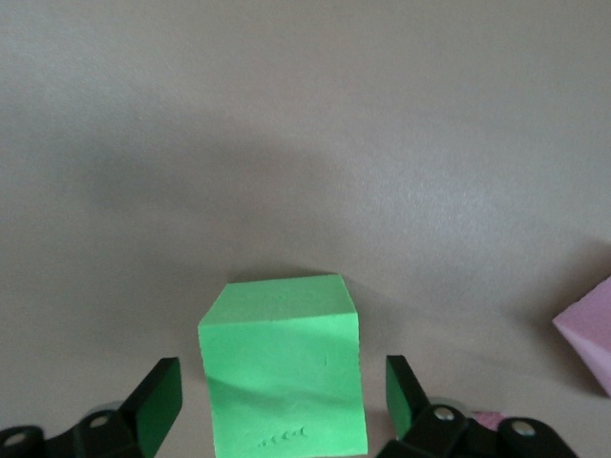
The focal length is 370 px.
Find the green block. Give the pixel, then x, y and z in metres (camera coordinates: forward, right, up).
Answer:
[284,366], at (0.141, -0.009, -0.052)

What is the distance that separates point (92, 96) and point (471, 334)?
23.5 centimetres

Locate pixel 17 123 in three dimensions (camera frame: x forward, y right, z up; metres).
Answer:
(0.185, -0.147, 0.054)

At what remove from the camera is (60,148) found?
0.187 m

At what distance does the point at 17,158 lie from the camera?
18.7 centimetres

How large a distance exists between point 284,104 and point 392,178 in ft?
0.219

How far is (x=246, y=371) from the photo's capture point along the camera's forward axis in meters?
0.141

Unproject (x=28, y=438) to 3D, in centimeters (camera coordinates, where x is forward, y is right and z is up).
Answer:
(9.7, -7.4, -5.5)

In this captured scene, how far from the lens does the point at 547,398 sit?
208mm

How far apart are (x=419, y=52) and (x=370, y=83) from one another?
0.094 ft

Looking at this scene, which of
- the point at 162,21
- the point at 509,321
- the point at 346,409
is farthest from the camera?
the point at 509,321

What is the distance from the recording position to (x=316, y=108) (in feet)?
0.611

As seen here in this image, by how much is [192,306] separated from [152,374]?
0.064 m

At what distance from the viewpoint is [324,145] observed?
189 mm

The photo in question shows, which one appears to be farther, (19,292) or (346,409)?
(19,292)

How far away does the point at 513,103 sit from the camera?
7.38 inches

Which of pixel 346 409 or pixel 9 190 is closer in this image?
pixel 346 409

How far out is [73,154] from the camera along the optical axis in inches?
7.36
